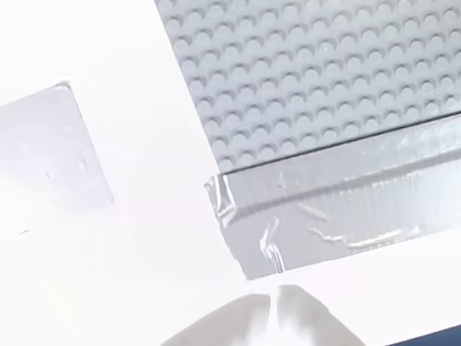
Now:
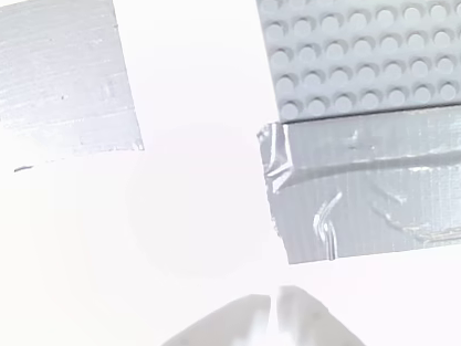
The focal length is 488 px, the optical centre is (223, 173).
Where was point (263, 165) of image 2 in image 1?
[213, 207]
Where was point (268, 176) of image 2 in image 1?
[218, 215]
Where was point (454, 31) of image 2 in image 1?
[349, 81]
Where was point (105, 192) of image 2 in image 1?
[93, 244]
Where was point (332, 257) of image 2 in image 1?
[280, 270]
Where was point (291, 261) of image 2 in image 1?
[248, 278]
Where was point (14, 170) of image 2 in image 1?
[18, 236]
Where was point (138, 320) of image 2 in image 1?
[135, 340]
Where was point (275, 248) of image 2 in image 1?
[233, 270]
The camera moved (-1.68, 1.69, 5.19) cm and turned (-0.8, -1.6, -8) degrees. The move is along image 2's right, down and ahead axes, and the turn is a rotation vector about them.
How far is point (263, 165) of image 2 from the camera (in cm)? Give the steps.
Same point in image 1: (213, 207)
Lens distortion: small
Without the rotation = (213, 207) rotated by (0.8, 1.6, 8) degrees = (222, 199)
Parallax in x = 222 - 263 = -41 px
Pixels from centre = 222 - 223 = -1 px
Depth = (focal length * move right - pixels from centre * move ahead) / parallax = (488 * (-1.68) - (-1) * 5.19) / (-41) = (-819.84 - (-5.19)) / (-41) = -814.65 / (-41) = 19.9 cm
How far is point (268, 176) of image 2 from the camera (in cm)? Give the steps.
Same point in image 1: (218, 215)
Lens distortion: small
Without the rotation = (218, 215) rotated by (0.8, 1.6, 8) degrees = (226, 208)
Parallax in x = 226 - 268 = -42 px
Pixels from centre = 226 - 223 = 3 px
Depth = (focal length * move right - pixels from centre * move ahead) / parallax = (488 * (-1.68) - 3 * 5.19) / (-42) = (-819.84 - 15.57) / (-42) = -835.41 / (-42) = 19.9 cm
